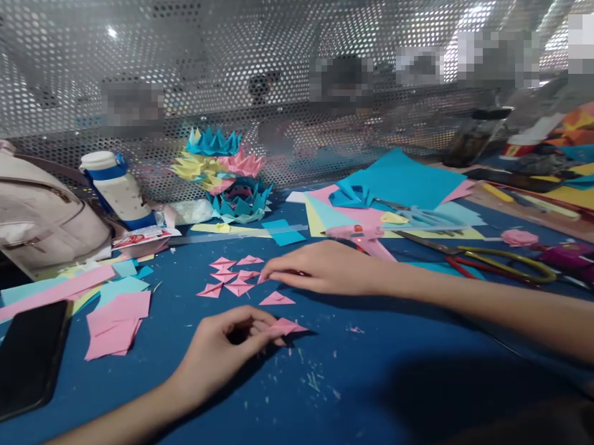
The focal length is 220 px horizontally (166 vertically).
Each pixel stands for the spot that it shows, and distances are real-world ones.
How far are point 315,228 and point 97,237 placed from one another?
1.503 ft

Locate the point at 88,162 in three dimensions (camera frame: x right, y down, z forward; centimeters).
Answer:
(-36.6, -14.4, 31.5)

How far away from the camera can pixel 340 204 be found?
1.869 ft

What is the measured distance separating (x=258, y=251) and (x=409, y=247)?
0.879ft

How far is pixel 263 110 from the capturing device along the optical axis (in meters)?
0.576

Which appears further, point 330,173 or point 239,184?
point 330,173

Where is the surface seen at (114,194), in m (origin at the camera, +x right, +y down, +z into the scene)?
(-0.356, -0.076, 0.363)

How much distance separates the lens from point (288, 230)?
0.481 meters

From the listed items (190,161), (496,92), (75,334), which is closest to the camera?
(75,334)

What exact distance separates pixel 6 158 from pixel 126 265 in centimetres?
28.8

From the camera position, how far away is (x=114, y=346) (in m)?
0.233

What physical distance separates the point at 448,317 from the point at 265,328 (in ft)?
0.790

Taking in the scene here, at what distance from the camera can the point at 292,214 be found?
0.538 meters

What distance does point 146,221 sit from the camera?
1.482 feet

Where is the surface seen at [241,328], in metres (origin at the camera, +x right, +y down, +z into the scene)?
(-0.066, 0.166, 0.254)

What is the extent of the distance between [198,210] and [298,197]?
0.263m

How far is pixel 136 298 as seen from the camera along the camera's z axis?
295 mm

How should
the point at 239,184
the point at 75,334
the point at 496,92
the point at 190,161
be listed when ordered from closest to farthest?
1. the point at 75,334
2. the point at 190,161
3. the point at 239,184
4. the point at 496,92

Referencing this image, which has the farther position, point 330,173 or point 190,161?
point 330,173

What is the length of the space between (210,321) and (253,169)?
0.372 meters

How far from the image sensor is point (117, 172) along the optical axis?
1.165 feet

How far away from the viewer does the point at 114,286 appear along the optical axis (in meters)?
0.306
